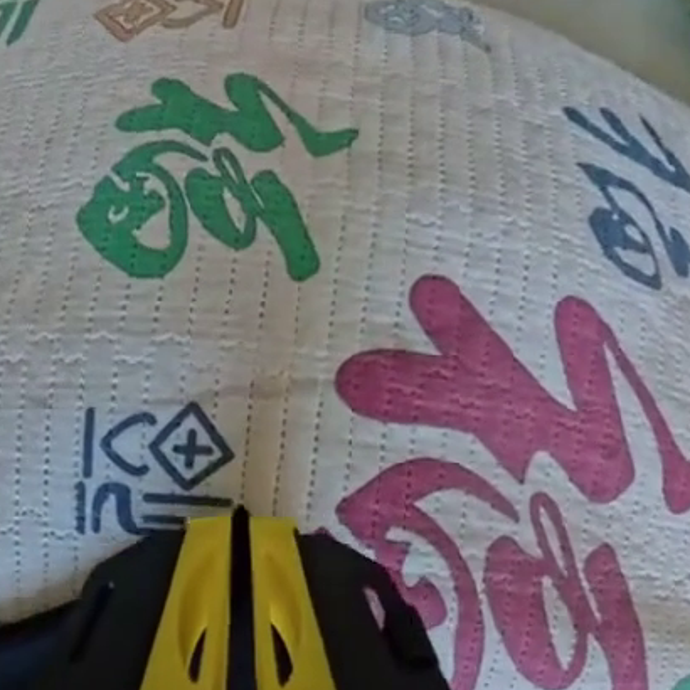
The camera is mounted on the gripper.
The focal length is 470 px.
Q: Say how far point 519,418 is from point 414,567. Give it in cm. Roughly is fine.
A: 6
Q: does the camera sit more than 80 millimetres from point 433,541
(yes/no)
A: Yes
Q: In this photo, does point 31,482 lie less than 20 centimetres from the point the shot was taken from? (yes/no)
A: Yes
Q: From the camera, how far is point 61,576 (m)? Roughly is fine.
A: 0.12
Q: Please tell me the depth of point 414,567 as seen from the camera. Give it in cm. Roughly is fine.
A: 14
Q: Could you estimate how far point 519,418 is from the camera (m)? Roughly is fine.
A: 0.15
